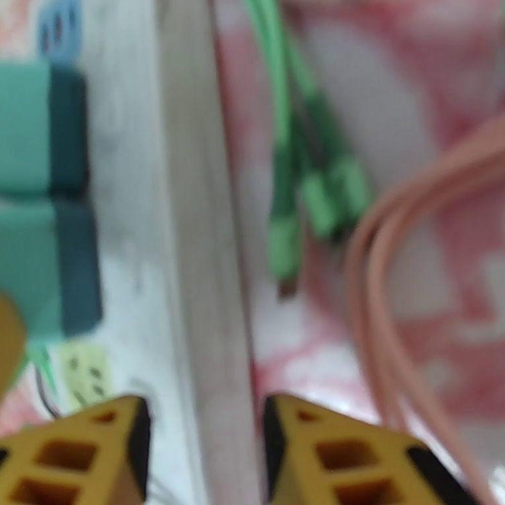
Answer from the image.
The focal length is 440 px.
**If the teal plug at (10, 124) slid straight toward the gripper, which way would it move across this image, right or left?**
right

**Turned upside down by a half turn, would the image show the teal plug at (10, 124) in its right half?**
yes

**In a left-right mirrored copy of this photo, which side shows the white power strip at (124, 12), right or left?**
right

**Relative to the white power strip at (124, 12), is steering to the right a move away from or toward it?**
away from

